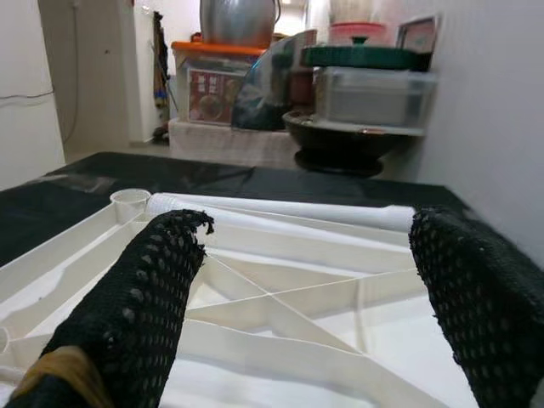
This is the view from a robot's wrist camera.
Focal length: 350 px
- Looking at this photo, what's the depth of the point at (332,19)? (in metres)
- 1.394 metres
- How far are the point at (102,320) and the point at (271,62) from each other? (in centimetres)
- 123.7 centimetres
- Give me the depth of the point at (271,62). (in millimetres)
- 1189 millimetres
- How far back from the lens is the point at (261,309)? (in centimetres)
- 30.1 centimetres
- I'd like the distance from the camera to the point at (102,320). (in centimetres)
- 5.6 centimetres
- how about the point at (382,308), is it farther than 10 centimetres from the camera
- Yes
